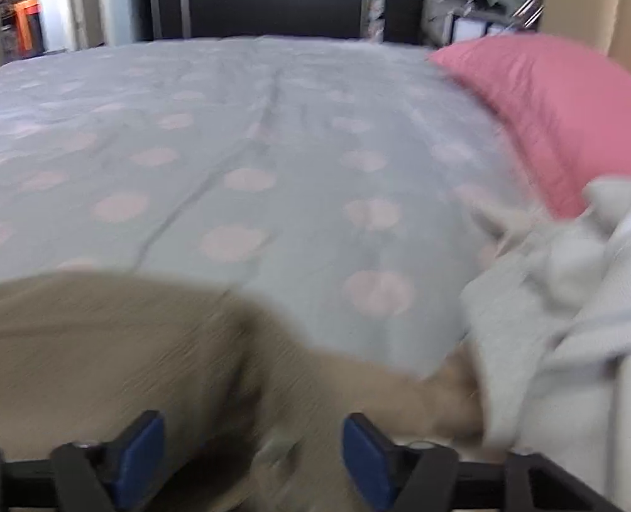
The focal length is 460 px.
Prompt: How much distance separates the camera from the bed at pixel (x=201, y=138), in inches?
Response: 29.8 inches

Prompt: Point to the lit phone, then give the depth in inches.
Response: Not in the image

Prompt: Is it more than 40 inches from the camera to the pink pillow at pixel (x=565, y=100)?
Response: No

